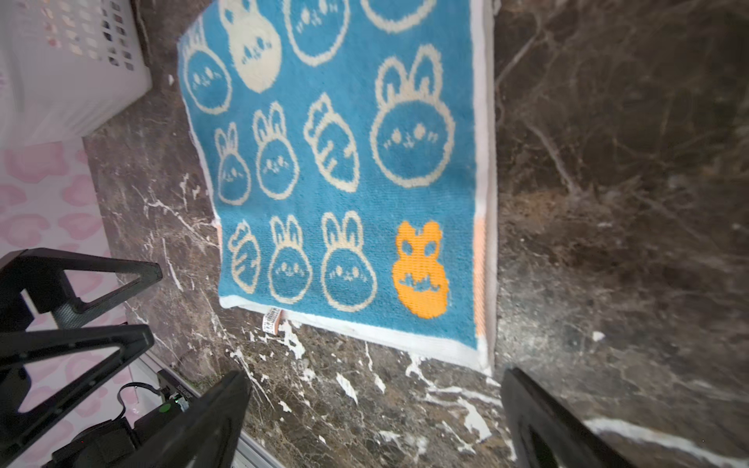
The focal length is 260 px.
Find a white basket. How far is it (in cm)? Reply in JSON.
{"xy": [74, 70], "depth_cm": 23.4}
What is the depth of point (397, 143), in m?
0.152
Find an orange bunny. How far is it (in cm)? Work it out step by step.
Pixel: (419, 280)
Edge pixels: (420, 233), (421, 317)
Size in pixels = √((421 - 420)² + (317 - 233)²) = 84 px
Physical size ≈ 5.0 cm
Depth = focal length · physical size / size in pixels = 260 · 5.0 / 84 = 15.5 cm
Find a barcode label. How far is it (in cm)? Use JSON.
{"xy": [271, 317], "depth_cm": 24.5}
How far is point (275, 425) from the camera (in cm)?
31.0
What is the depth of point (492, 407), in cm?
16.1
